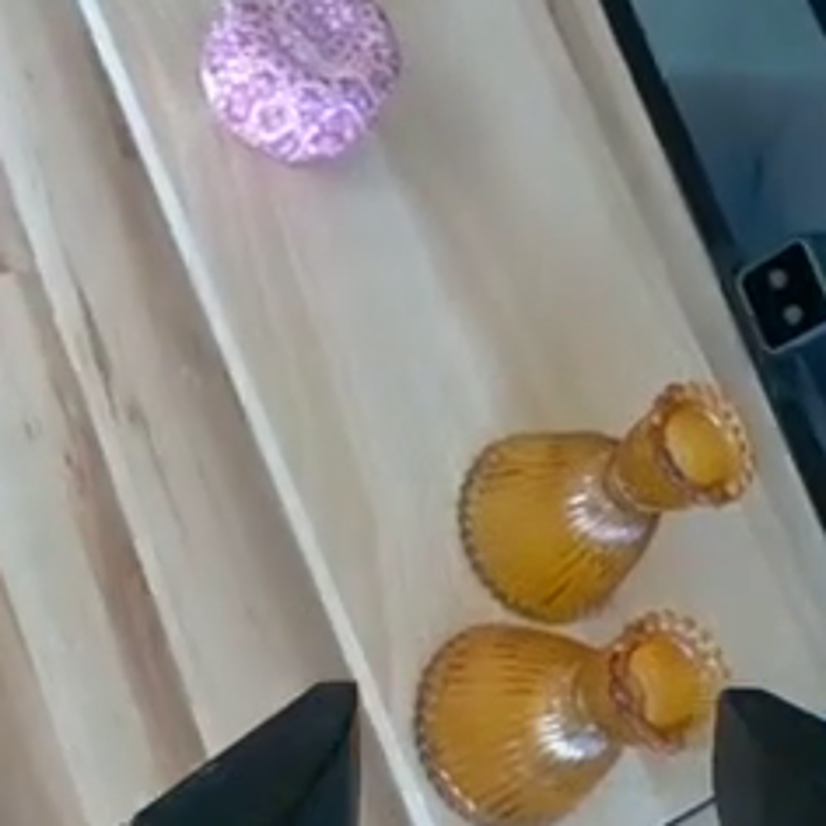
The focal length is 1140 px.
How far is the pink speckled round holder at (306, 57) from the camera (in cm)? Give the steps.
Physical span ≈ 6.0 cm
Edge pixels: (214, 17), (383, 102)
Span in the image = √((383 - 214)² + (102 - 17)²) = 189 px
Depth = focal length × physical span / span in the image = 1140 × 6.0 / 189 = 36.2 cm
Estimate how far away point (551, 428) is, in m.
0.426
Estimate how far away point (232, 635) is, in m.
0.395
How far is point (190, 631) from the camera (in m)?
0.389
